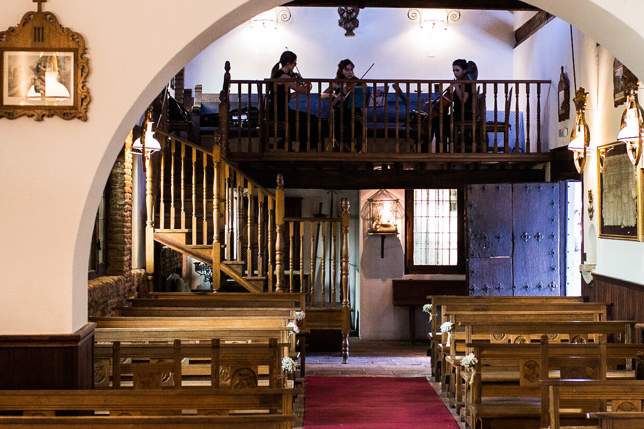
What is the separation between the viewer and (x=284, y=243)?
13.5 meters

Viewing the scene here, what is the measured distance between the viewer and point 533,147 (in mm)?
14612

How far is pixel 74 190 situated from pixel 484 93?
345 inches

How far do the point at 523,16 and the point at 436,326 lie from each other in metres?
7.92

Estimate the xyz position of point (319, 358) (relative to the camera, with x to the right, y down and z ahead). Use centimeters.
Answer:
(-3, 197, 1309)

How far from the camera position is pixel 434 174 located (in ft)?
47.0

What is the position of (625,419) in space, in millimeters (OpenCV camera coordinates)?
(1322, 897, 4074)

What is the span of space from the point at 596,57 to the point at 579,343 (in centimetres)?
534

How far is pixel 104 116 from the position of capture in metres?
5.34

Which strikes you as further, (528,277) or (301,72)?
(301,72)

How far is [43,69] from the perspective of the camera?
5297mm

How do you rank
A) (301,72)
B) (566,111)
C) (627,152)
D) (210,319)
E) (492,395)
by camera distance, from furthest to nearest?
(301,72), (566,111), (627,152), (210,319), (492,395)

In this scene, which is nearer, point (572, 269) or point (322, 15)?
point (572, 269)

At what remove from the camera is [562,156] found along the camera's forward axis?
12704 mm

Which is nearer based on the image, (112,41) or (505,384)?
(112,41)

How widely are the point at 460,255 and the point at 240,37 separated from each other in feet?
17.5

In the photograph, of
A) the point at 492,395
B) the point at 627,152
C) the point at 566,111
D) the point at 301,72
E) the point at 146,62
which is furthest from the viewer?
the point at 301,72

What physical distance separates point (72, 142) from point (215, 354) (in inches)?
56.4

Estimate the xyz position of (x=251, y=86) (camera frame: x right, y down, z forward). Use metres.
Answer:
(-1.12, -2.06, 15.41)

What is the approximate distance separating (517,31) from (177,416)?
13656mm

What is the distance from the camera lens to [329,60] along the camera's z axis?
16.8 m

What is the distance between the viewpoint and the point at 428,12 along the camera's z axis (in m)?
16.6

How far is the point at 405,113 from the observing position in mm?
13830
